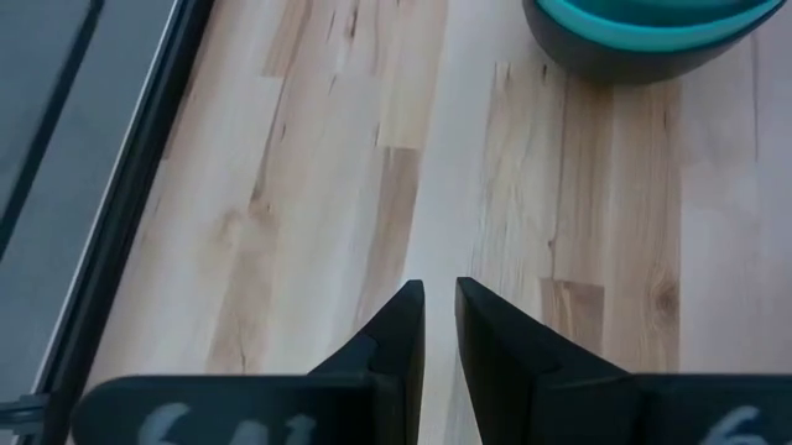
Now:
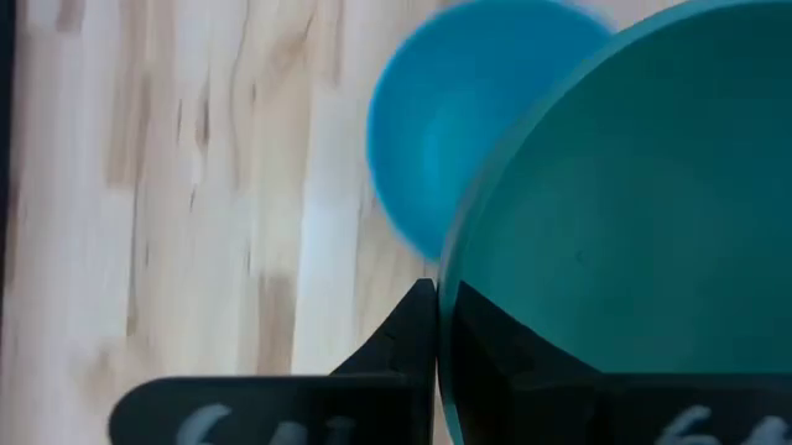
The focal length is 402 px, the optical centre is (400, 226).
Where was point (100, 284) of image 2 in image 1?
[238, 155]
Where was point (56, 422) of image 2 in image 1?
[169, 284]
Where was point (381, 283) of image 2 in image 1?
[515, 155]
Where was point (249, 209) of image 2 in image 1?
[383, 89]
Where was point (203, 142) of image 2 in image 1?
[349, 37]
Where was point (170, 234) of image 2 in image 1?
[308, 111]
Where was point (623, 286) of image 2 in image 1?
out of view
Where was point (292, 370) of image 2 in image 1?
[410, 245]
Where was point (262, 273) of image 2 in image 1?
[390, 145]
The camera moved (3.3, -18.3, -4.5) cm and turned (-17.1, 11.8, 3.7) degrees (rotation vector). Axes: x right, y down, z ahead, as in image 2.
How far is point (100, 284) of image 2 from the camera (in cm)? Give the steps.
In image 1: (238, 155)
Lens distortion: small
With the camera's turn undone = (238, 155) rotated by (17.1, -11.8, -3.7) degrees = (95, 18)
Disparity in y = 18 - 284 = -266 px
Pixels from centre = 18 - 226 = -208 px
Depth = (focal length * move down - pixels from centre * move ahead) / disparity = (402 * (-18.3) - (-208) * (-4.5)) / (-266) = (-7356.6 - 936) / (-266) = -8292.6 / (-266) = 31.2 cm
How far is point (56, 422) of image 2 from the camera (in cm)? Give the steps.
In image 1: (169, 284)
Lens distortion: small
With the camera's turn undone = (169, 284) rotated by (17.1, -11.8, -3.7) degrees = (44, 183)
Disparity in y = 183 - 422 = -239 px
Pixels from centre = 183 - 226 = -43 px
Depth = (focal length * move down - pixels from centre * move ahead) / disparity = (402 * (-18.3) - (-43) * (-4.5)) / (-239) = (-7356.6 - 193.5) / (-239) = -7550.1 / (-239) = 31.6 cm
